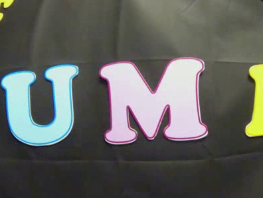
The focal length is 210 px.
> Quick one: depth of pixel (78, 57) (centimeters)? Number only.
75.5
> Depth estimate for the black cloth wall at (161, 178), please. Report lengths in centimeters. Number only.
72.4
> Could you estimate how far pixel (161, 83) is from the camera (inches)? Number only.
28.6
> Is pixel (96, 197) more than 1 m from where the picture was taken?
no
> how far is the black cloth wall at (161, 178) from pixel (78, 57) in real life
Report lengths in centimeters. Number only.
58.3
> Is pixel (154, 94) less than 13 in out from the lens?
no
